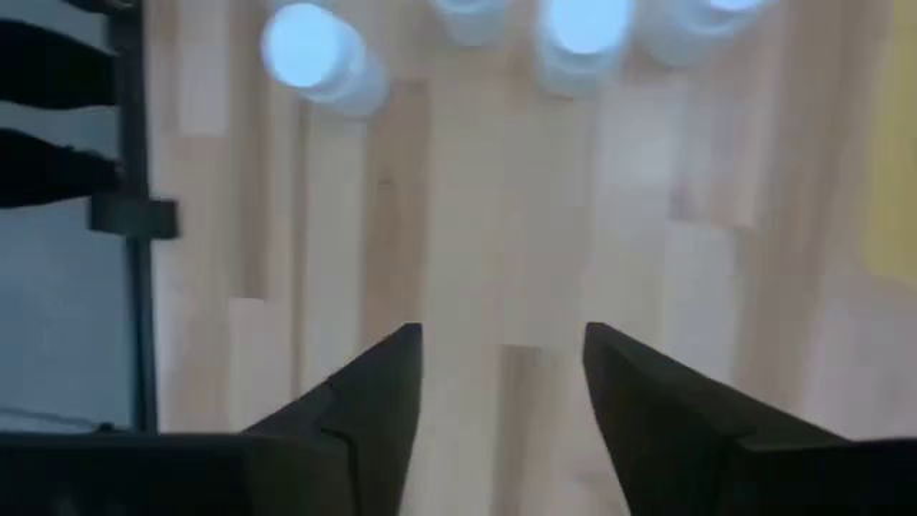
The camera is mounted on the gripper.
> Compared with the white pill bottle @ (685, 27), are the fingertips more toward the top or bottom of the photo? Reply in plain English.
The fingertips are nearer the bottom of the photo than the white pill bottle @ (685, 27).
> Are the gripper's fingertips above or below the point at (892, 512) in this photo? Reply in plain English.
In the photo, the gripper's fingertips are above the point at (892, 512).
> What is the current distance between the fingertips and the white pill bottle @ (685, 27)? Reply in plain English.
17.5 cm away.
